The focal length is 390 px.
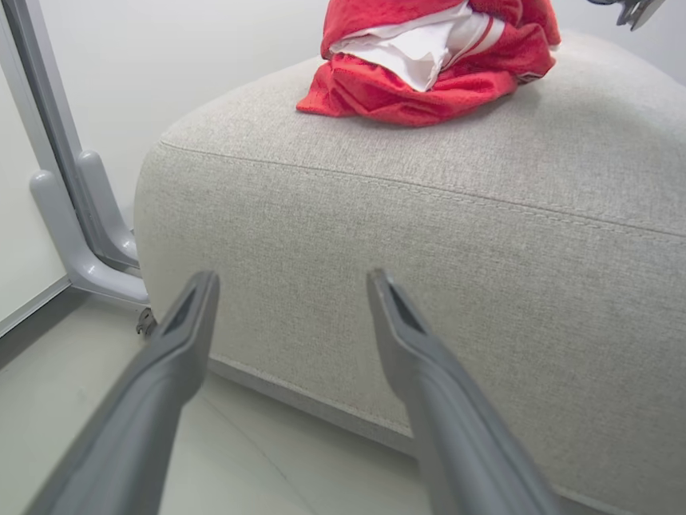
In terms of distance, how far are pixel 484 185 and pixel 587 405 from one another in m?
0.155

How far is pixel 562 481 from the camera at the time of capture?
1.011 feet

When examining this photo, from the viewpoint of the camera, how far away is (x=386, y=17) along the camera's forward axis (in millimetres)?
269

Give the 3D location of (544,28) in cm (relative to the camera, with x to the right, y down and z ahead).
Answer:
(15.3, -17.5, 30.5)

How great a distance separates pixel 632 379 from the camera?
24.3cm

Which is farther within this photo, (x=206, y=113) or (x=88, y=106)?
(x=88, y=106)

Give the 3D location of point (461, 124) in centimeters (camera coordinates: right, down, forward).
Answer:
(8.6, -9.7, 29.1)

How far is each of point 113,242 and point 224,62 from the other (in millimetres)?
465

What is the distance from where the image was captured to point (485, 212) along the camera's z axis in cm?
24.9

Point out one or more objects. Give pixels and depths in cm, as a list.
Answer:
- seat (471, 241): 25.1 cm
- grey metal frame leg (69, 174): 53.9 cm

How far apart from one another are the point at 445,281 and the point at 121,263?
57.0 cm

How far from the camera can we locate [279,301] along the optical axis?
0.321 metres

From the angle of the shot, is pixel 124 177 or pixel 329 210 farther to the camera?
pixel 124 177

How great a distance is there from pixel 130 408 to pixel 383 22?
0.942 feet

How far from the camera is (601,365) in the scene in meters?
0.247

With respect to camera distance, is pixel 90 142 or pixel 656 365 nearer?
pixel 656 365

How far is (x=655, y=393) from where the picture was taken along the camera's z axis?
242mm

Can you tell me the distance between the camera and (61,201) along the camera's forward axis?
52.7 centimetres
